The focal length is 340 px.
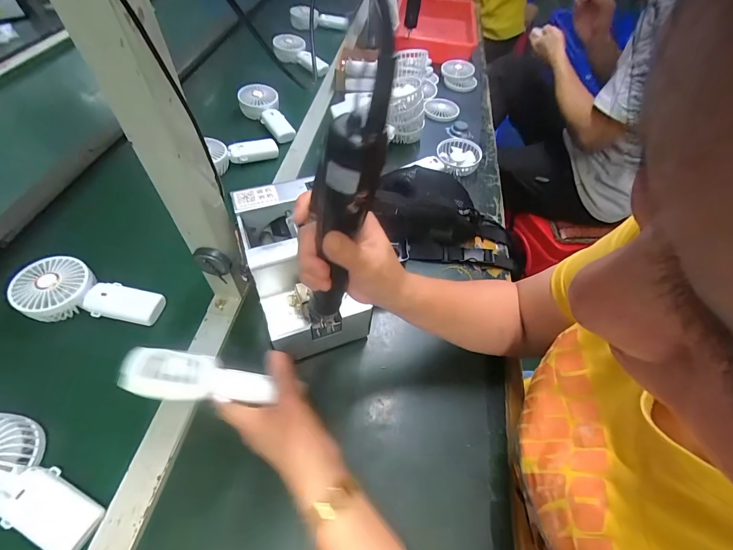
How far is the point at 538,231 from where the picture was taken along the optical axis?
3.021 feet

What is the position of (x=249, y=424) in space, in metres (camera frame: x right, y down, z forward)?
(-0.109, 0.139, 0.317)

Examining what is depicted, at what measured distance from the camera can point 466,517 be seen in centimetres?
38.5

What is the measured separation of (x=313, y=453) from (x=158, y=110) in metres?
0.316

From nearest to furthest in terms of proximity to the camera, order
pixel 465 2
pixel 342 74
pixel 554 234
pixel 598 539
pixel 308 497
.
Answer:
pixel 598 539, pixel 308 497, pixel 342 74, pixel 554 234, pixel 465 2

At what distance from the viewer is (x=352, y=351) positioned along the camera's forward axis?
18.33 inches

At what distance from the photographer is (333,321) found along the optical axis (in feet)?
1.325

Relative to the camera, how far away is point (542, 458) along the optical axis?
0.925 ft

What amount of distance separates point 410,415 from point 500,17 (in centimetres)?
143.7

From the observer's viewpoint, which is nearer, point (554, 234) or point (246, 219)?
point (246, 219)

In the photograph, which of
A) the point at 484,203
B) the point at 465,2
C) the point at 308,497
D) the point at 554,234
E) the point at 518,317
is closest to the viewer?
the point at 308,497

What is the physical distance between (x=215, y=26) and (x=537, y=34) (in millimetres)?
771

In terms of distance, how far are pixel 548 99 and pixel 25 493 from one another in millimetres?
1321

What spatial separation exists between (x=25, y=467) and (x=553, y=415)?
0.509 meters

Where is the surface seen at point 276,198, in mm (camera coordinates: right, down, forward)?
(-109, -93, 414)

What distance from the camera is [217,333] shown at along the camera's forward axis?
0.455 m

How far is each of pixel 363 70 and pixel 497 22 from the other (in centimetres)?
82.8

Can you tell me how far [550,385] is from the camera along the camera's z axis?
29.7 centimetres

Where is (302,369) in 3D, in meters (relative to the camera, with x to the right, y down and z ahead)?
(-0.083, 0.123, 0.444)

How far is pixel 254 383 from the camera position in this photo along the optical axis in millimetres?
355

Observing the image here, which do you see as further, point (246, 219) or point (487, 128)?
point (487, 128)

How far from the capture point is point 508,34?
4.259ft

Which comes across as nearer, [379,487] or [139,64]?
[139,64]
